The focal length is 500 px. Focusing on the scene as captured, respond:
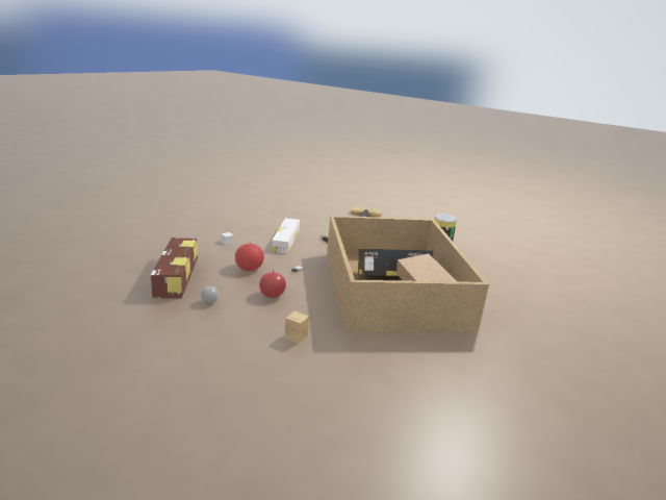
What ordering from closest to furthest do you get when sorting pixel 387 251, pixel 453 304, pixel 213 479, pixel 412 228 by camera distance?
pixel 213 479, pixel 453 304, pixel 387 251, pixel 412 228

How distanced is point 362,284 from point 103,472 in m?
0.56

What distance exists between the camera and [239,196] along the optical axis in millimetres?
1861

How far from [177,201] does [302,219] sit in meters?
0.46

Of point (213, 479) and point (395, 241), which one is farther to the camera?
point (395, 241)

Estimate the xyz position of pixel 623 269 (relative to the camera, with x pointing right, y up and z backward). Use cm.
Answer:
(88.2, -5.8, -150.4)

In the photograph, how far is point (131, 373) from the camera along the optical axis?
887mm

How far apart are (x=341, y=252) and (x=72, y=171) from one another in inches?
54.76

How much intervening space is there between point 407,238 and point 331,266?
0.829 ft

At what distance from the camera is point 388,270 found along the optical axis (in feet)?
4.06

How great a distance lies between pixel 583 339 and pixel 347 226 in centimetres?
64.9

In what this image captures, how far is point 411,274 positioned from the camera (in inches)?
44.77

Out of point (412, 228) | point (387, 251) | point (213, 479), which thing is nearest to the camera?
point (213, 479)

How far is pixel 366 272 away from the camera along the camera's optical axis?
1231 mm

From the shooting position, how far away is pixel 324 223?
166.6cm

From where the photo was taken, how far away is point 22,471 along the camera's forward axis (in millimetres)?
682

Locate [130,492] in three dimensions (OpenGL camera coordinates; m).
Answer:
(-0.271, -0.324, -0.665)

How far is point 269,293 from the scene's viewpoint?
1.15m

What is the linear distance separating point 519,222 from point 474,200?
10.29 inches

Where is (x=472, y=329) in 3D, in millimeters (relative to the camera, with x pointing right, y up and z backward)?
(311, -177, -1103)

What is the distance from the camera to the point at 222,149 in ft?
8.34

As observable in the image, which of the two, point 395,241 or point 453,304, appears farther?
point 395,241
